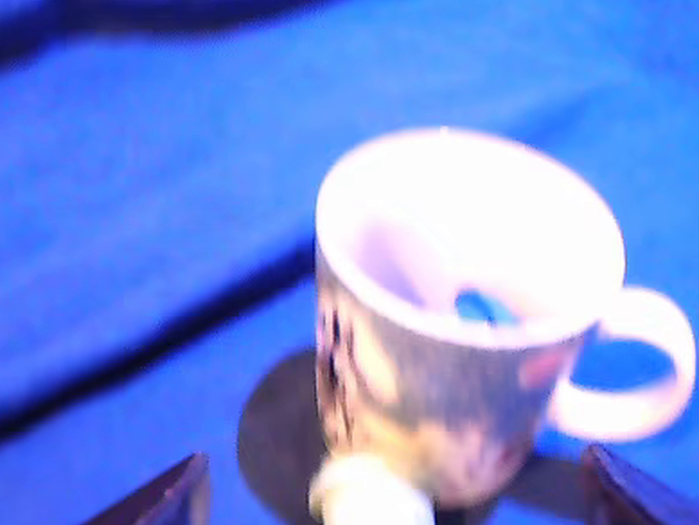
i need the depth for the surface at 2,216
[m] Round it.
0.31
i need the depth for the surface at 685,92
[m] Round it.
0.42
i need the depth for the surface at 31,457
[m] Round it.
0.24
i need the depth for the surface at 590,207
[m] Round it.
0.23
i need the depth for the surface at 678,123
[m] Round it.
0.41
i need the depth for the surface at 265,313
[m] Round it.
0.29
